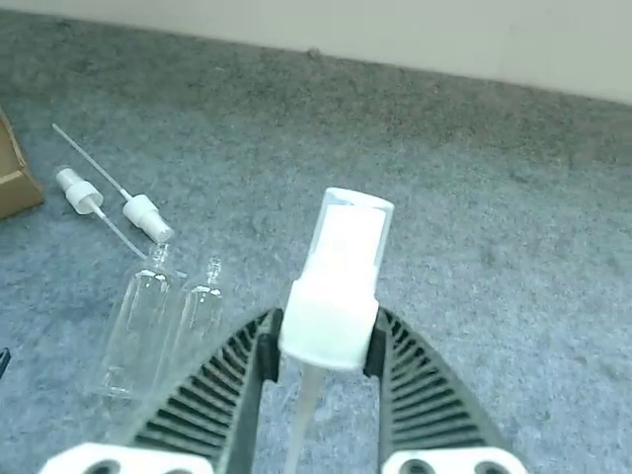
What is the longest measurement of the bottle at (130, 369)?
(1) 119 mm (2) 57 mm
1

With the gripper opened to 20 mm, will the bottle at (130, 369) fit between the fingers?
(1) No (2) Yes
1

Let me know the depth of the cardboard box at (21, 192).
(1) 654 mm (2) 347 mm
2

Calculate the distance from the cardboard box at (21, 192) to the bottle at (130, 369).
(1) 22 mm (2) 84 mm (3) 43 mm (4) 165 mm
4

